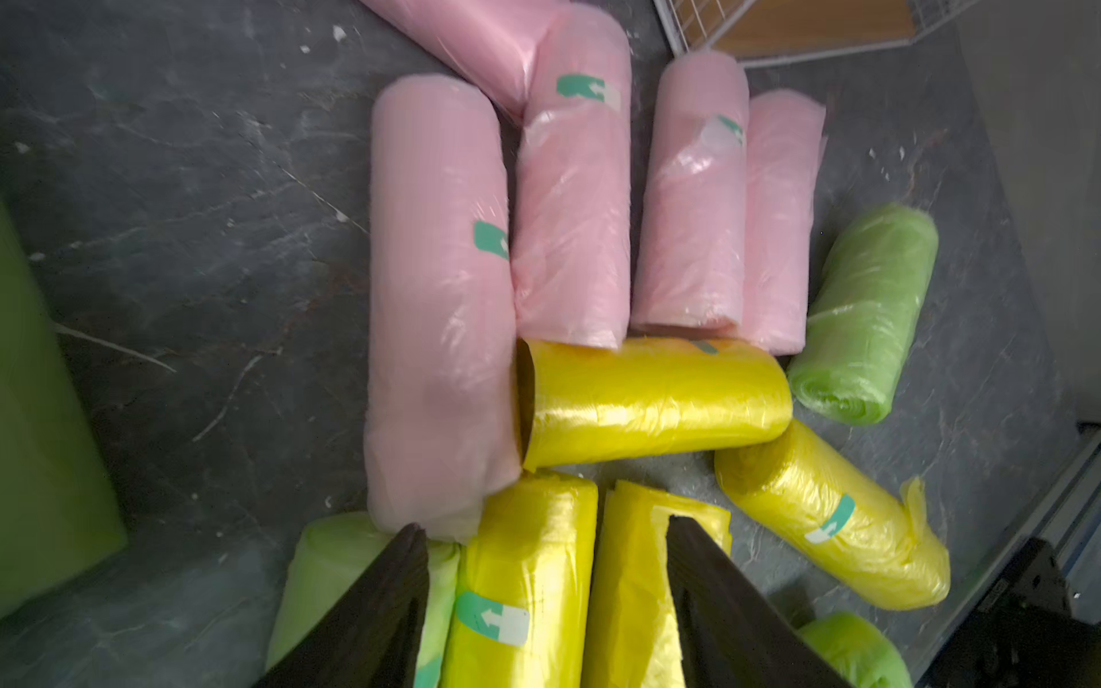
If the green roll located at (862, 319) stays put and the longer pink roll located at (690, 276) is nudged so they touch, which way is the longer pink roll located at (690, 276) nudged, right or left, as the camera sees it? right
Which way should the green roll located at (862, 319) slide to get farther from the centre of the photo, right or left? right
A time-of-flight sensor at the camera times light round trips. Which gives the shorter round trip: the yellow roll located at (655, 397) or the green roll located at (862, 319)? the yellow roll
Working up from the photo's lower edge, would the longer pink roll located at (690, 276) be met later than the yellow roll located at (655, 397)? yes
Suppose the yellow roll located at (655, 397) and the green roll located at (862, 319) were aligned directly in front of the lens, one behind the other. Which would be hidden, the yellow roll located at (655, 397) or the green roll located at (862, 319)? the green roll
